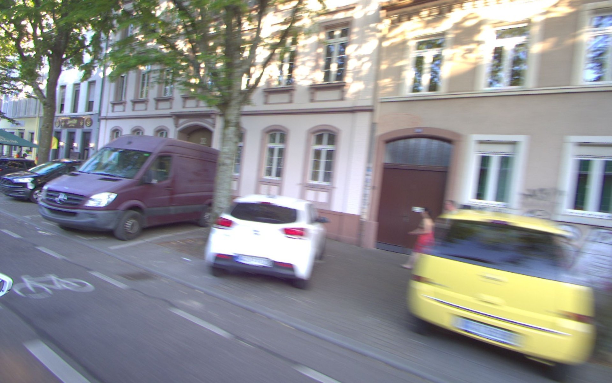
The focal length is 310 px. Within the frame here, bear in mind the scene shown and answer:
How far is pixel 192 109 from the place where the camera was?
1527 centimetres

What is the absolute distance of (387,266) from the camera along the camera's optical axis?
25.8 ft

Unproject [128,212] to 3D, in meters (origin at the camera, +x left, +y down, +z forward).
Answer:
(4.16, 0.27, 7.31)

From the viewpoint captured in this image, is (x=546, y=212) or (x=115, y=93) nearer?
(x=546, y=212)

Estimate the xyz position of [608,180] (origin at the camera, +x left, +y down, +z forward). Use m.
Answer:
(-8.71, -0.55, 9.08)

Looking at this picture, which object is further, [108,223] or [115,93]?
[115,93]

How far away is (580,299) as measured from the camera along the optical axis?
2.96m

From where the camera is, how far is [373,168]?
409 inches

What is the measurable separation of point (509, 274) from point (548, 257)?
39cm

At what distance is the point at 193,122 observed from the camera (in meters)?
15.2

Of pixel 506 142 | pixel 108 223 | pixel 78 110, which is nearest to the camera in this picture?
pixel 108 223

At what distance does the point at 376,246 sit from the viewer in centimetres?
1046

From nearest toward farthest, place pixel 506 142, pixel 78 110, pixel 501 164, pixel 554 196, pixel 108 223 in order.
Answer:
1. pixel 108 223
2. pixel 554 196
3. pixel 506 142
4. pixel 501 164
5. pixel 78 110

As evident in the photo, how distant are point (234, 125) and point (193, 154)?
269 centimetres

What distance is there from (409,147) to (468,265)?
26.7 ft

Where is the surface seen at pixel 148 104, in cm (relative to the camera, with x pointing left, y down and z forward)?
(872, -503, 1722)

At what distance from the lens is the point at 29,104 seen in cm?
2582

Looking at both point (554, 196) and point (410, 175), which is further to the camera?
point (410, 175)

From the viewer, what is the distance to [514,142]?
846 cm

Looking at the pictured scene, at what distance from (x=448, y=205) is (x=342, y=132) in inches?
166

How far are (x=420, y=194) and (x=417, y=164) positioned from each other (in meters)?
0.92

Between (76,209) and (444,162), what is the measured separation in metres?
9.53

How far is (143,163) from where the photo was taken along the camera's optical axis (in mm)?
8836
